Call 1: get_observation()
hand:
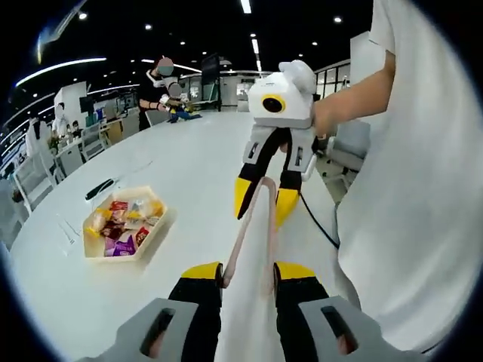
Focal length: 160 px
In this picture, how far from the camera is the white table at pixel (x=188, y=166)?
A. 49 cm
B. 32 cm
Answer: A.
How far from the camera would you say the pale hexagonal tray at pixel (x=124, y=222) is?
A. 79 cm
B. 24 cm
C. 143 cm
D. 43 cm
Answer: B.
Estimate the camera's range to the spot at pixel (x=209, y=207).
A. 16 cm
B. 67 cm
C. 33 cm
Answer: C.
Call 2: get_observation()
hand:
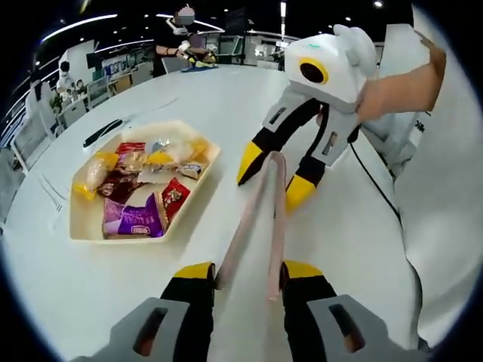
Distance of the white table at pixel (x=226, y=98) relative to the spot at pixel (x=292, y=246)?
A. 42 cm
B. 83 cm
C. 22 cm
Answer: A.
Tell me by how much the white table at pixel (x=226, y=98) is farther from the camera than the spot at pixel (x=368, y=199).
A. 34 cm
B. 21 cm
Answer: B.
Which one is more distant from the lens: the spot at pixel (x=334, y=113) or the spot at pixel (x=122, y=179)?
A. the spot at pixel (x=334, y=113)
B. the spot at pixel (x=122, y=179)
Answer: B.
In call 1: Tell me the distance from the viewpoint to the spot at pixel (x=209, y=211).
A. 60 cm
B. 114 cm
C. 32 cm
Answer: C.
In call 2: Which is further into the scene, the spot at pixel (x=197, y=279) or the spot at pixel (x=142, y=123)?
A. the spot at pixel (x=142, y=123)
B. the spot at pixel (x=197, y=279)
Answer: A.
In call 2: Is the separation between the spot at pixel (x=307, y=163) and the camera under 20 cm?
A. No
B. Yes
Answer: B.
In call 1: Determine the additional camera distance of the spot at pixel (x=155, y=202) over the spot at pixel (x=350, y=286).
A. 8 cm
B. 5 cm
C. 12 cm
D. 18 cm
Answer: C.
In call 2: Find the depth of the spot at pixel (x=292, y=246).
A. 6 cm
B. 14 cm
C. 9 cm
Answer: B.
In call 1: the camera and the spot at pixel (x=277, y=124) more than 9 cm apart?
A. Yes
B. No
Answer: A.
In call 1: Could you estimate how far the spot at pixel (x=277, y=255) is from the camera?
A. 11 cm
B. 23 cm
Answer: B.
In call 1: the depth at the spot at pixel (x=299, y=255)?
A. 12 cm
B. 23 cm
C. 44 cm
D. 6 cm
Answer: B.
